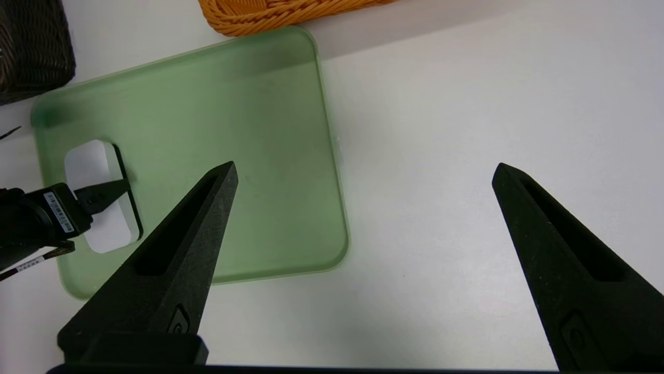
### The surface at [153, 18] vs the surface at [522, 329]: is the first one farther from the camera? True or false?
True.

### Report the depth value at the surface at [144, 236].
0.41 m.

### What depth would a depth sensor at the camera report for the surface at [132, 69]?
0.40 m.

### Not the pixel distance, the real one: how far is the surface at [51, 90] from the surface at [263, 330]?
0.40 m.

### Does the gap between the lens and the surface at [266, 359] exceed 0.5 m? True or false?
False.

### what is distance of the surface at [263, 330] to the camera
0.39 m.

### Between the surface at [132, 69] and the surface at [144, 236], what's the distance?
0.20 m.

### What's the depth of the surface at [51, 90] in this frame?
0.42 m.

